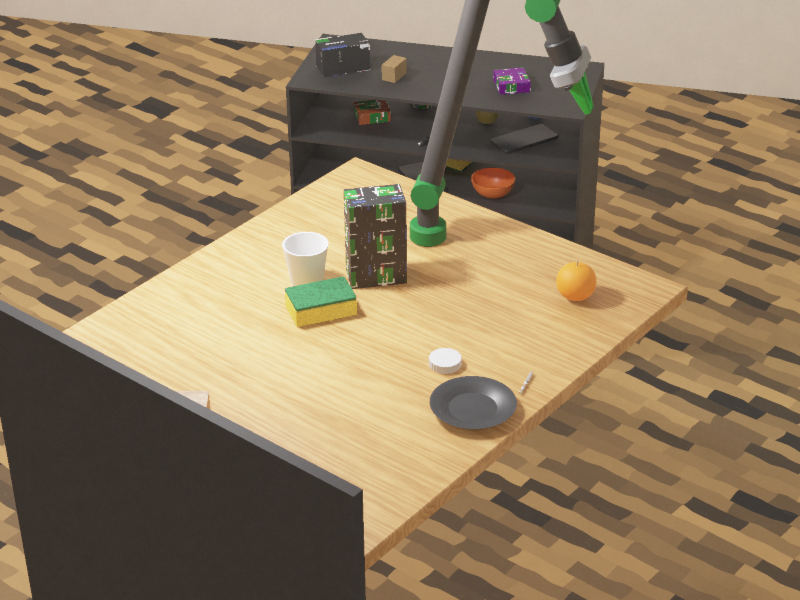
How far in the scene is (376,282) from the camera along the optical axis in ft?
9.917

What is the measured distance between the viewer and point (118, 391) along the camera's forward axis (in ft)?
8.551

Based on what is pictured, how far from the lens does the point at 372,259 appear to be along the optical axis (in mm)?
2994

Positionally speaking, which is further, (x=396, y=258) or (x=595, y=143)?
(x=595, y=143)

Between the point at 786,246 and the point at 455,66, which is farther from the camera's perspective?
the point at 786,246

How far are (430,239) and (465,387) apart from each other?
0.447m

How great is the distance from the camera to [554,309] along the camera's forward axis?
9.722 ft

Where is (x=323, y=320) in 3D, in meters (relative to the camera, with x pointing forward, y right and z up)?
(2.933, -0.133, -0.036)

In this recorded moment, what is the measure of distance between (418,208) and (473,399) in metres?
0.506

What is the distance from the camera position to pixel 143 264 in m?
4.763

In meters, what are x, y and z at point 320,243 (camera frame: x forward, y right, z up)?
(3.021, -0.142, 0.101)

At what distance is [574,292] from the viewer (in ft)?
9.676

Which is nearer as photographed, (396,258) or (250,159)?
(396,258)

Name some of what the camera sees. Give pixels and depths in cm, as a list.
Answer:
- box [375,236]: 296.9 cm
- sponge [320,301]: 292.0 cm

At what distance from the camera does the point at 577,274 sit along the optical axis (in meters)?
2.945

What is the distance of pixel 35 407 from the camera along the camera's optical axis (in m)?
2.795

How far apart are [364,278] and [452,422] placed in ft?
1.424

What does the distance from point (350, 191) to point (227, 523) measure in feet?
2.249
